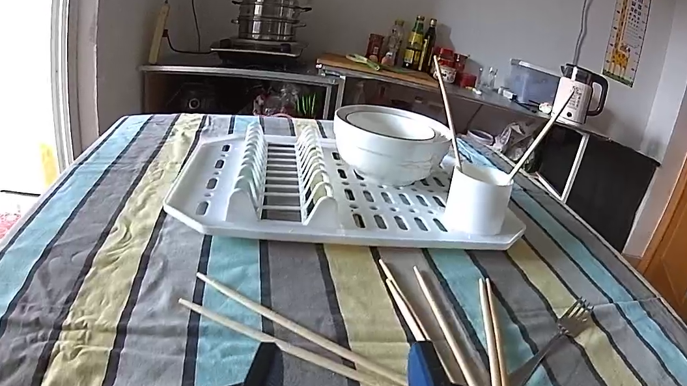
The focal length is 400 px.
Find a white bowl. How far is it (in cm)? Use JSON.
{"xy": [394, 146], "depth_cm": 44.0}
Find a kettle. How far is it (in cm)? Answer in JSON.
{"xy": [578, 84], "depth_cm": 124.8}
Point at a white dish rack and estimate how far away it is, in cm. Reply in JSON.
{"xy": [307, 179], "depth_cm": 45.3}
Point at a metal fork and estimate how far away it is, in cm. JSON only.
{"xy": [575, 319], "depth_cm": 32.9}
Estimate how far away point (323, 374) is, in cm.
24.4
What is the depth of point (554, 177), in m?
1.665
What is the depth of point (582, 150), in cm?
136.3
